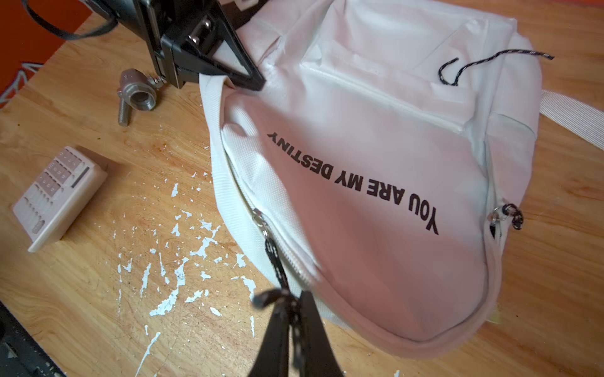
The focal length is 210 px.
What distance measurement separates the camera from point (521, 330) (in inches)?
7.83

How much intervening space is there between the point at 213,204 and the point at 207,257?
2.56 inches

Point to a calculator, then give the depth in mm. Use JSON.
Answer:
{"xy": [59, 195], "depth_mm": 307}

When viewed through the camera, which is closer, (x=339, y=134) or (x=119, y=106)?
(x=339, y=134)

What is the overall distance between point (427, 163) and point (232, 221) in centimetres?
19.7

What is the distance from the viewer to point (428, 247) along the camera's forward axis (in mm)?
181

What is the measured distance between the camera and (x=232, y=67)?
21.5 centimetres

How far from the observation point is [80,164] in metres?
0.323

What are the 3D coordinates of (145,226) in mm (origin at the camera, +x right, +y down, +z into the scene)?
(-210, 59, 297)

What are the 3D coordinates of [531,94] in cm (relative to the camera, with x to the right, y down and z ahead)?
(25.8, -9.0, 23.1)

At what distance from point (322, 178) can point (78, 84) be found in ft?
1.810

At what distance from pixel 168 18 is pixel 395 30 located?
0.261 meters

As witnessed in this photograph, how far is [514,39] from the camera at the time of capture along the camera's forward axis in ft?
0.843

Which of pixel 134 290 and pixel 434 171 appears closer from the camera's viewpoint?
pixel 434 171

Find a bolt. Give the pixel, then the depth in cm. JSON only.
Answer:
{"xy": [122, 113], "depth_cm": 36.3}

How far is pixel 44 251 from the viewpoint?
1.013ft

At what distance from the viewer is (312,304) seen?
8.3 centimetres

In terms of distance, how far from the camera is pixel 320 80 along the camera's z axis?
0.845 ft

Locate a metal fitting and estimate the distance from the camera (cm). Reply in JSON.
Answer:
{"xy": [140, 95], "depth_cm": 35.3}

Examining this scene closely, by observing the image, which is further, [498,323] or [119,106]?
[119,106]
